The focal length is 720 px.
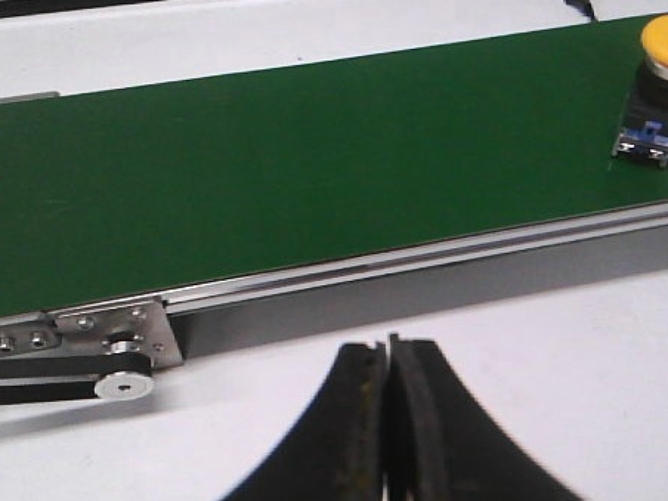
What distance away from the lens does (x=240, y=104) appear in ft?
1.42

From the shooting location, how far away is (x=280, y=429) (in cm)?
39.0

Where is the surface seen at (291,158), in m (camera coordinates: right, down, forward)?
(-0.024, -0.051, 0.407)

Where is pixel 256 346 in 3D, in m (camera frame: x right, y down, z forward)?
(-0.044, 0.054, 0.418)

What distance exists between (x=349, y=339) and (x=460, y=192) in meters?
0.11

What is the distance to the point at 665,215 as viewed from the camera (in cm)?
38.4

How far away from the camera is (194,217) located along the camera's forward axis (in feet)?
1.26

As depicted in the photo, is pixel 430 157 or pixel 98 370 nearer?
pixel 98 370

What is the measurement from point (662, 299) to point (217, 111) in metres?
0.29

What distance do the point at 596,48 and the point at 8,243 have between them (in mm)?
359

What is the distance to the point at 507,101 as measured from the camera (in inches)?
16.75

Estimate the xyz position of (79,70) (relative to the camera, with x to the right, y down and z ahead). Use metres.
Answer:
(-0.191, -0.136, 0.559)

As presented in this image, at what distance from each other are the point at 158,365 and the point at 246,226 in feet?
0.31

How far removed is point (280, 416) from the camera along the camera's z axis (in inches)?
15.49

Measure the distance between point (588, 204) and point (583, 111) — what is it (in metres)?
0.07

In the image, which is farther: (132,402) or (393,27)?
(393,27)

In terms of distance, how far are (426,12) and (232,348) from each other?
0.33m

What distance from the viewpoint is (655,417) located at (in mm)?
383

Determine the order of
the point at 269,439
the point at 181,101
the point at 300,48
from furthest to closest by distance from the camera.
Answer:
the point at 300,48 > the point at 181,101 > the point at 269,439

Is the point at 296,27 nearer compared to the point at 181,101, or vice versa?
the point at 181,101

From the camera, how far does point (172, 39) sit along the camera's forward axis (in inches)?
22.76

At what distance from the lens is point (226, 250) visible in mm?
372

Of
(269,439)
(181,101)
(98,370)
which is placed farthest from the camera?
(181,101)
